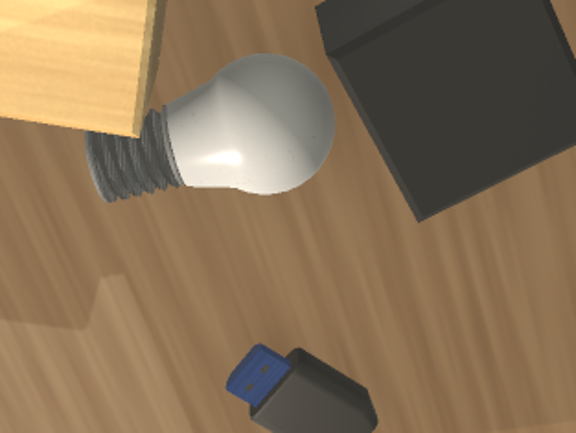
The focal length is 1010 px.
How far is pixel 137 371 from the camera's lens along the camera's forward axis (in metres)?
0.242

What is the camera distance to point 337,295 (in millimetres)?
235

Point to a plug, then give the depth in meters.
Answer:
(304,400), 0.235 meters

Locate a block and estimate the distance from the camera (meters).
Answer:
(459, 65), 0.175 meters

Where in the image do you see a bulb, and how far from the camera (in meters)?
[223, 135], 0.191 meters

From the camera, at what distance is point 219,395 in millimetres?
246

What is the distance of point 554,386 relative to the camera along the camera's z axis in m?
0.248

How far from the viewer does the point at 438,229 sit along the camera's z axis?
0.750 feet
